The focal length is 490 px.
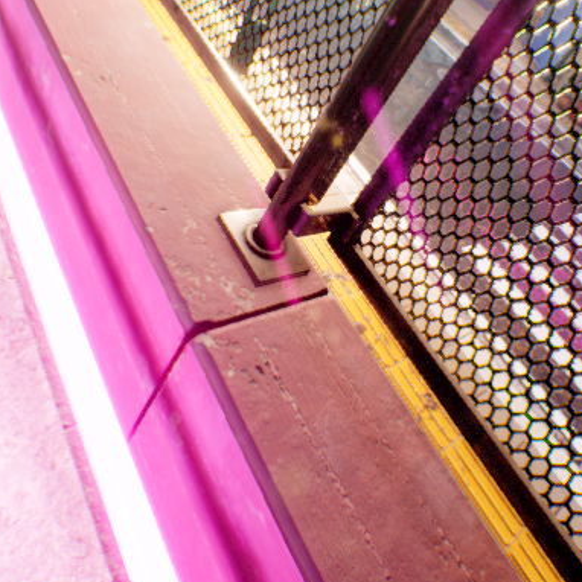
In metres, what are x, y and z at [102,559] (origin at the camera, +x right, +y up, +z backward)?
(-0.54, -0.76, -1.61)

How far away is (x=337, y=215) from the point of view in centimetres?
137

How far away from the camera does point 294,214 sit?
133cm

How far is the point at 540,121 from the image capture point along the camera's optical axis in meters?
8.26

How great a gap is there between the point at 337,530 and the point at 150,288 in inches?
29.2

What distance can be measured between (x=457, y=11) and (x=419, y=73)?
5585mm

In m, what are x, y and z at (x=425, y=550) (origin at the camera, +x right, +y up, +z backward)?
(0.31, -0.56, -1.17)

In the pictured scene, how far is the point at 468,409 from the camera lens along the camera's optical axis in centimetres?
126

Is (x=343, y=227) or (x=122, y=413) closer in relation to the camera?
(x=343, y=227)

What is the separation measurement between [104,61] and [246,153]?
1.82 meters

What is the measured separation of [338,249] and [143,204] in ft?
1.91

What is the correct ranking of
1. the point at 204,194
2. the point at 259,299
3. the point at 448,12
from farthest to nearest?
1. the point at 448,12
2. the point at 204,194
3. the point at 259,299

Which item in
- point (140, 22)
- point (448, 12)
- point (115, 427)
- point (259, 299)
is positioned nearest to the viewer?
point (115, 427)

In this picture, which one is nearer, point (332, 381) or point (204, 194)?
point (332, 381)

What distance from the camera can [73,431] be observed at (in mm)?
1949

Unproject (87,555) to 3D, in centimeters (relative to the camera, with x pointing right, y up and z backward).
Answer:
(-58, -74, -160)

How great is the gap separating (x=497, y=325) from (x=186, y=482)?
325 centimetres

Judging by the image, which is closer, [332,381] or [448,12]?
[332,381]

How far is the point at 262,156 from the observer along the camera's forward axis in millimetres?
3576

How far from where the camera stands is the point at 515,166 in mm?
6477

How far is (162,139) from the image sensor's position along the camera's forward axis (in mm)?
1603

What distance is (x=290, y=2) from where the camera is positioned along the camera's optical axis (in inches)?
258

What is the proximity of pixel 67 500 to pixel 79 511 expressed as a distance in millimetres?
49
